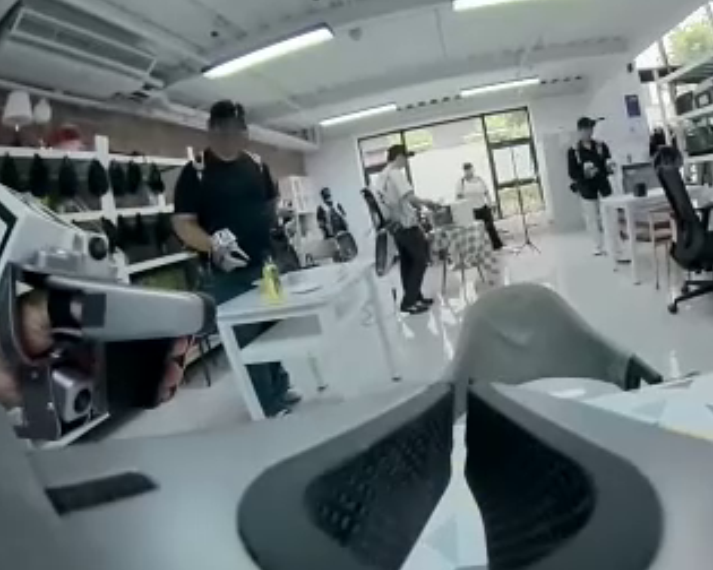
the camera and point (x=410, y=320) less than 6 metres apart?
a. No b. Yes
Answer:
b
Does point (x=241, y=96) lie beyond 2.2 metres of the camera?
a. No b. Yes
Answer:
b
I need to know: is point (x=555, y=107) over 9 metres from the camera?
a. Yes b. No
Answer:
b
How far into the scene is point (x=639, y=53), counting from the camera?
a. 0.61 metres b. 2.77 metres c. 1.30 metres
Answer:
b
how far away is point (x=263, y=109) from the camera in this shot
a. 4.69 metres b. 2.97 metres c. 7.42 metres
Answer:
a
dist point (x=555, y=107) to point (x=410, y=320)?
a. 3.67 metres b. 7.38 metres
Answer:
a
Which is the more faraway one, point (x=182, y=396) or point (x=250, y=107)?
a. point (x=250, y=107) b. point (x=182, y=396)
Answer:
a
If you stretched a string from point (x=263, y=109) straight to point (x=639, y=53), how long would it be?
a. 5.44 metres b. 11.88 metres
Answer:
a
